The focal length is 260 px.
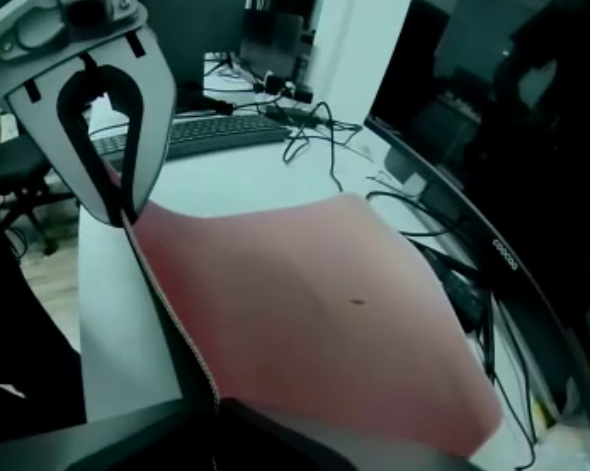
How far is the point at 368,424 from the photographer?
0.690 feet

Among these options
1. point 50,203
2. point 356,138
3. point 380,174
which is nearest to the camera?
point 380,174

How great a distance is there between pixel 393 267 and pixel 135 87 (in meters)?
0.351

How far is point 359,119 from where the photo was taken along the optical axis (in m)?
0.728

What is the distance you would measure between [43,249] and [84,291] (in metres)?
1.308

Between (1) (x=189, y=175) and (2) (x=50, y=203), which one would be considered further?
(2) (x=50, y=203)

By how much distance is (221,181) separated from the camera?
406 mm

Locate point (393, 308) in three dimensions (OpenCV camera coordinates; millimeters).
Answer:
(124, 86, 313)

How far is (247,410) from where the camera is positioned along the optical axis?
8.4cm

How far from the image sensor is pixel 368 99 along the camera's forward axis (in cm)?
69.0

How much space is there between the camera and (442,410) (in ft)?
0.788

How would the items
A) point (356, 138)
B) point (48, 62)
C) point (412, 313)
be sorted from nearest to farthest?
point (48, 62)
point (412, 313)
point (356, 138)

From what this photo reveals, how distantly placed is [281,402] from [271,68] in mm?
974

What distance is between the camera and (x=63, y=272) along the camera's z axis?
2.989ft

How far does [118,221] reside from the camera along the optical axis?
0.129 meters

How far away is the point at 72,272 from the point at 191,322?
119.7 cm

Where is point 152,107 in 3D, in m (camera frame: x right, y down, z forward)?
(-0.075, -0.075, 0.124)

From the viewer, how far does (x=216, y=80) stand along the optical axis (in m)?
0.839

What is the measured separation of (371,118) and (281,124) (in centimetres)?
20.4

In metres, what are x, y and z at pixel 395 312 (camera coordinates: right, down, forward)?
(0.126, 0.090, 0.310)

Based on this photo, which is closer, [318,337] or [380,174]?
[318,337]

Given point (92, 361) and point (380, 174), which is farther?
point (380, 174)

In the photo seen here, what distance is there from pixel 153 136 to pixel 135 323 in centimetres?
18.5
